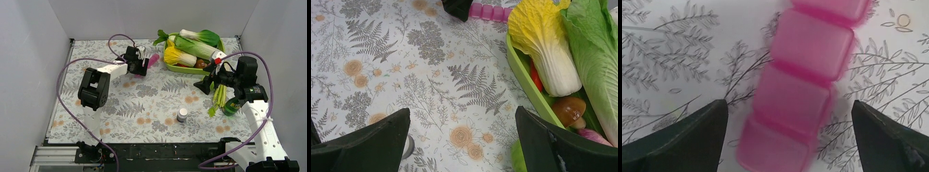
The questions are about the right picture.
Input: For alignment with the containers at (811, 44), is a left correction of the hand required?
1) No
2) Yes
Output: 1
